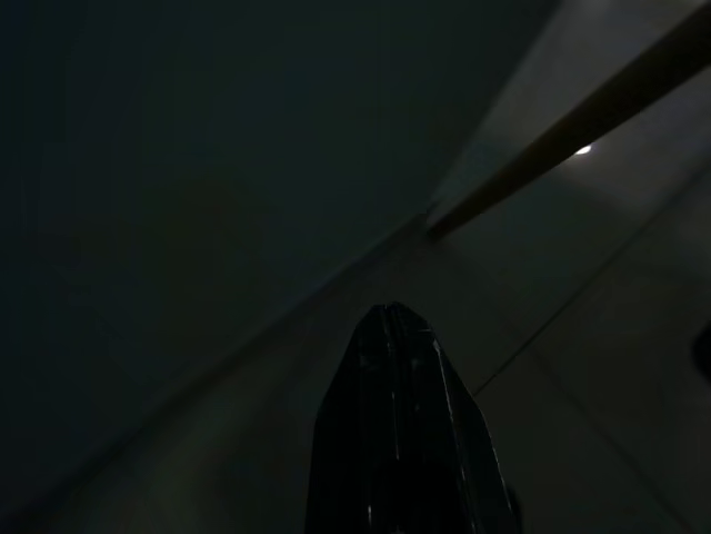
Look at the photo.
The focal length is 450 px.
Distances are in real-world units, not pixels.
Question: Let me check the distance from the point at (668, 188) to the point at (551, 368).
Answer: Around 48.4 cm.

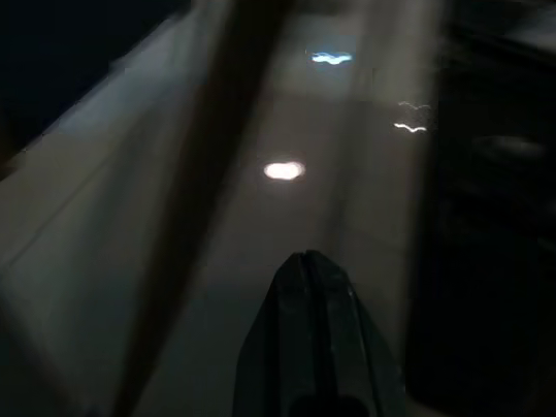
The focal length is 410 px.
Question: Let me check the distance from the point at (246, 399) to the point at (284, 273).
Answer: Around 2.9 cm.

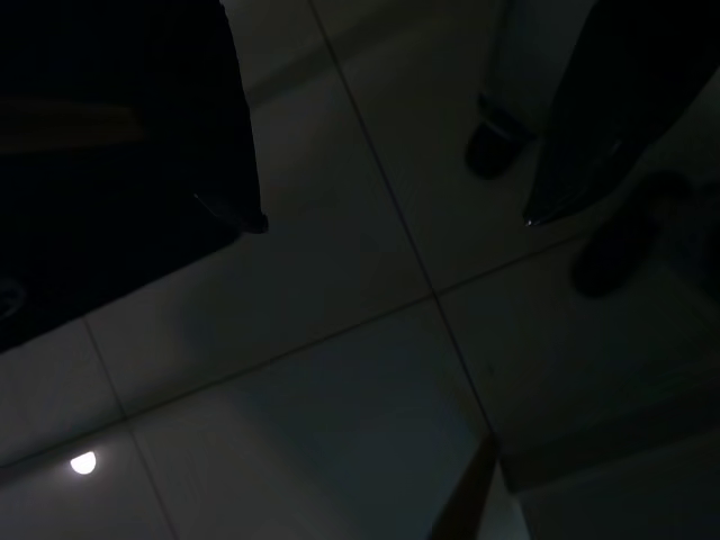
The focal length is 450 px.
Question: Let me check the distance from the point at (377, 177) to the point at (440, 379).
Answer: Around 32.2 cm.

